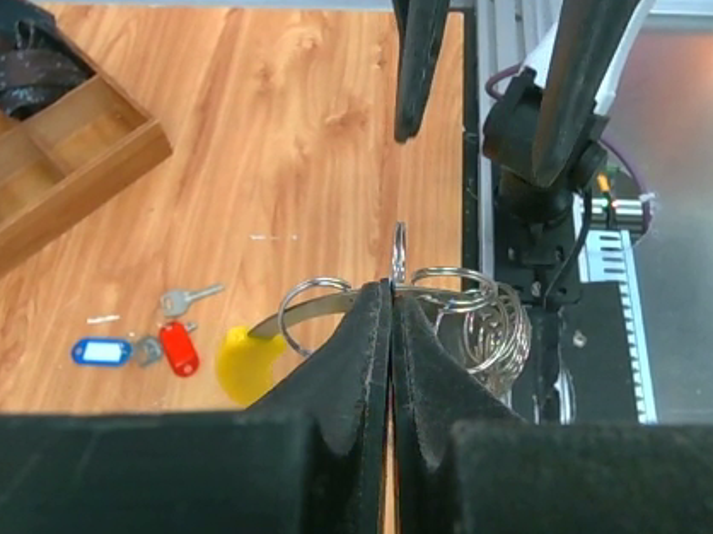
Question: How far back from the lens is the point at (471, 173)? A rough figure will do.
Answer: I'd estimate 61 cm.

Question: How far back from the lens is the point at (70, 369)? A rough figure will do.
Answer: I'd estimate 55 cm.

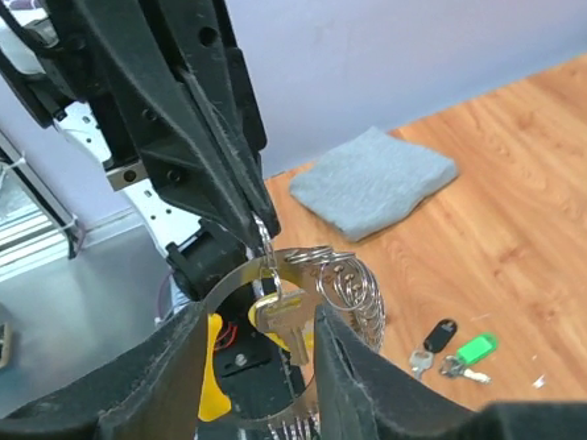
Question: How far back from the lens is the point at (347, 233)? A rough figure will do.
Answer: I'd estimate 70 cm.

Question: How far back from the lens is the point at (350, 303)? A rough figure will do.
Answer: I'd estimate 21 cm.

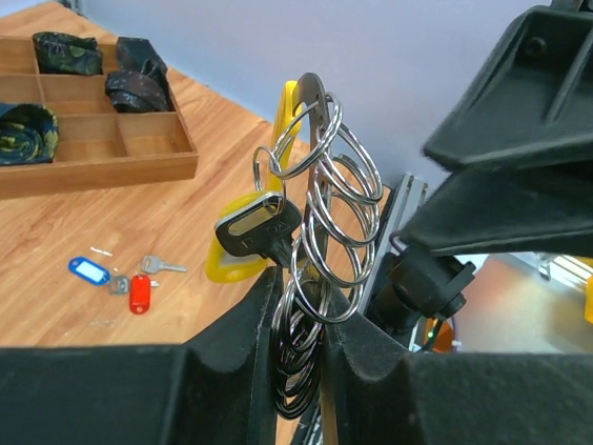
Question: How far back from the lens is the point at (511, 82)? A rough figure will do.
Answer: I'd estimate 13 cm.

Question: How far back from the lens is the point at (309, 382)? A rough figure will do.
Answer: I'd estimate 10 cm.

